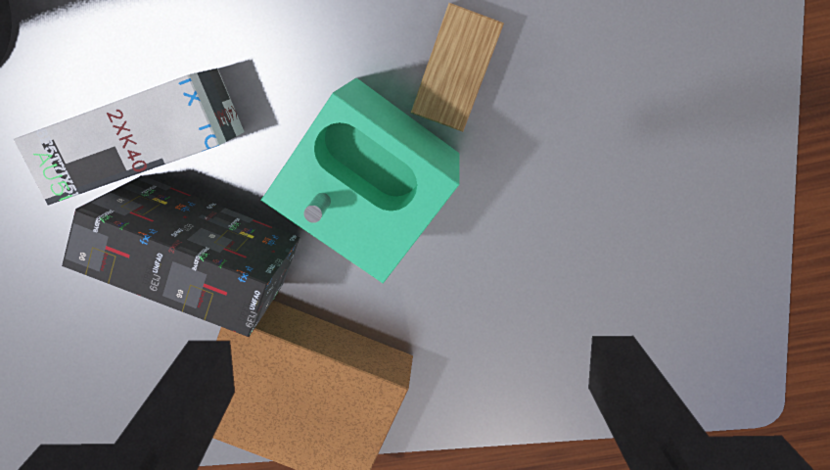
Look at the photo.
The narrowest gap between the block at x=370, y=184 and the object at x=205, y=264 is 3.7 centimeters.
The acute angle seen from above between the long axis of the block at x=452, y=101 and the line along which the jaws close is 70°.
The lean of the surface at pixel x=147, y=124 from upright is 90°.
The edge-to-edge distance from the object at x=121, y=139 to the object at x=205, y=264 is 0.4 centimeters.
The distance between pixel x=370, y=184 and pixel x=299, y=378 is 13.4 centimeters.
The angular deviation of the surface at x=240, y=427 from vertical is 90°.
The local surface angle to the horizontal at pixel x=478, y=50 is 0°.
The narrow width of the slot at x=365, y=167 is 2.7 centimeters.
